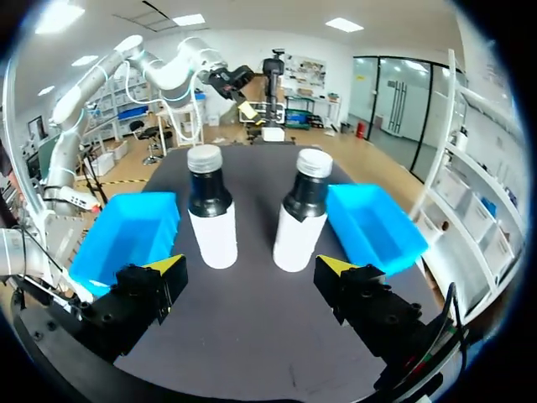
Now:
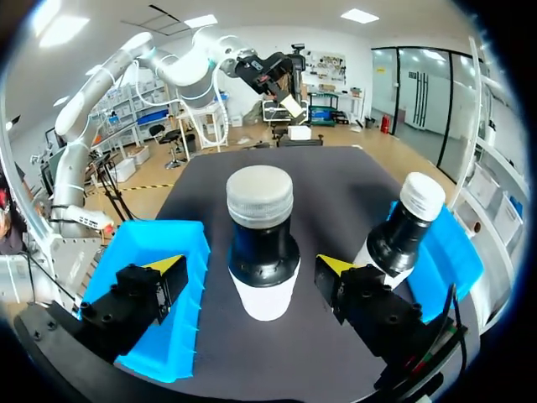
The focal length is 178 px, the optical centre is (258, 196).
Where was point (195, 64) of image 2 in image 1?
[177, 71]
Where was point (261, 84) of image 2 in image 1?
[225, 92]
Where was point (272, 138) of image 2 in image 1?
[246, 138]
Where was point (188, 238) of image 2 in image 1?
[165, 208]
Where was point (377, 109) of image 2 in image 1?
[354, 115]
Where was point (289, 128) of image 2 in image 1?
[263, 129]
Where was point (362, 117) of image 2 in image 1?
[337, 121]
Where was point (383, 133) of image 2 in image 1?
[357, 138]
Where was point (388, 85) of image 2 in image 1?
[367, 92]
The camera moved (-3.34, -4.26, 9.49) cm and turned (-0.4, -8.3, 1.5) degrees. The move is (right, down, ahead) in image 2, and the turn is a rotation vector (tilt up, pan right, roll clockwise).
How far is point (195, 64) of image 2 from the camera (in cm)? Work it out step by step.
Same point in image 1: (177, 71)
Lens distortion: too large to triangulate
Depth by eye ≈ 32.3 cm
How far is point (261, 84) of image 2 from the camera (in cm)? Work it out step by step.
Same point in image 1: (225, 92)
Lens distortion: too large to triangulate
Depth by eye ≈ 28.8 cm
